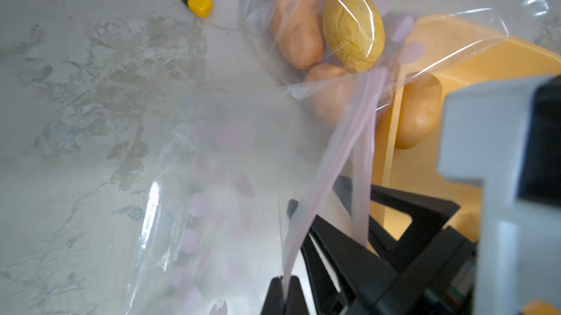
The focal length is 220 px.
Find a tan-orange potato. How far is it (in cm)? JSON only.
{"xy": [296, 19], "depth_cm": 24.7}
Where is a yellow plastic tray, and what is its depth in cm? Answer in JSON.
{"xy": [522, 60], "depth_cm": 28.4}
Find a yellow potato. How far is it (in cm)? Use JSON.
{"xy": [354, 33], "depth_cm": 22.4}
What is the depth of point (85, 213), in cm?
24.9
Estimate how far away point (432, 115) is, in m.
0.256
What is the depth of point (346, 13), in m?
0.222
